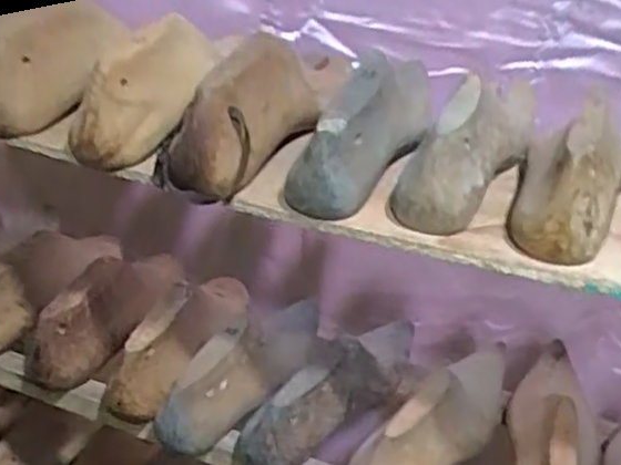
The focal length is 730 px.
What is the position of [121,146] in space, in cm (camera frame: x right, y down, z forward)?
(-12.8, -5.8, 49.2)

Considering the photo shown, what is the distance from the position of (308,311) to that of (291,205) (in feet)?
1.06

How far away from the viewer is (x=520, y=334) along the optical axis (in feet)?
3.47

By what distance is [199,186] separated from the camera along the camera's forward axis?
469 mm

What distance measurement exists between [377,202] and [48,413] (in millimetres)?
530

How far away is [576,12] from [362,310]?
47.6 cm

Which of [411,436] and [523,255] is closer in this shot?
[523,255]

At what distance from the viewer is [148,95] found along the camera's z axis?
0.54 meters

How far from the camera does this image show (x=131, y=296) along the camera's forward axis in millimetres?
702

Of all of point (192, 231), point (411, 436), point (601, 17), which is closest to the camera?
point (411, 436)

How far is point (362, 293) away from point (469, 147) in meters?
0.58

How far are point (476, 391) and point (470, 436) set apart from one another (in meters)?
0.13

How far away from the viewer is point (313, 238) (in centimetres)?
94.6

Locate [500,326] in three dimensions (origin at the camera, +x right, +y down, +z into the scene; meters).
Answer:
(0.266, 0.131, 1.040)

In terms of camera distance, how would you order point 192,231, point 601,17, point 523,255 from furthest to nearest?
point 192,231
point 601,17
point 523,255

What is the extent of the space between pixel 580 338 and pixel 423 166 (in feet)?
2.29

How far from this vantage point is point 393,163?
54.2cm

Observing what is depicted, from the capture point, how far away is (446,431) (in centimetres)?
59.9

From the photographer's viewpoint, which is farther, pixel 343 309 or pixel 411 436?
pixel 343 309

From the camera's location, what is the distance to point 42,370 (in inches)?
24.34

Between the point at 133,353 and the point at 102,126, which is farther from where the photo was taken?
the point at 133,353

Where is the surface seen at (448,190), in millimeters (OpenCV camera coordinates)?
(83, -25, 443)

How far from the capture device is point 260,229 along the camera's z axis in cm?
95.9
